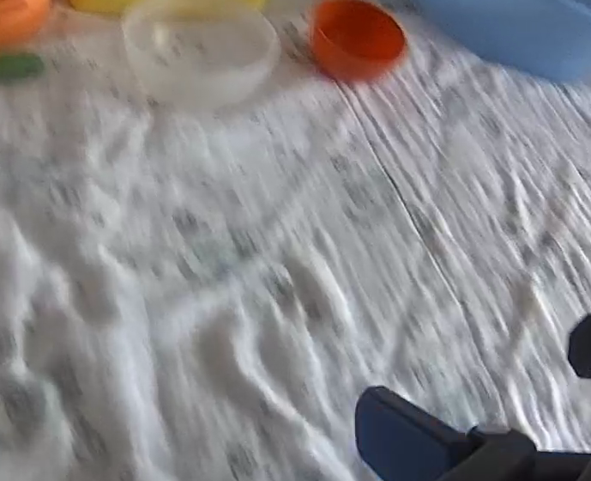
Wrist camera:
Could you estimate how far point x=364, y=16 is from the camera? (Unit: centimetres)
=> roughly 42.0 cm
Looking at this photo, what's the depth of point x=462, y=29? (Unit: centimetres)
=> roughly 47.7 cm
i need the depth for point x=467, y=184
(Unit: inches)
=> roughly 15.1 in
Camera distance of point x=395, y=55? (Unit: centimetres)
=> roughly 40.5 cm
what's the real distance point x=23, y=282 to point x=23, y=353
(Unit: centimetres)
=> roughly 3.6 cm
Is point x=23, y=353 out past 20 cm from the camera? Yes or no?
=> yes
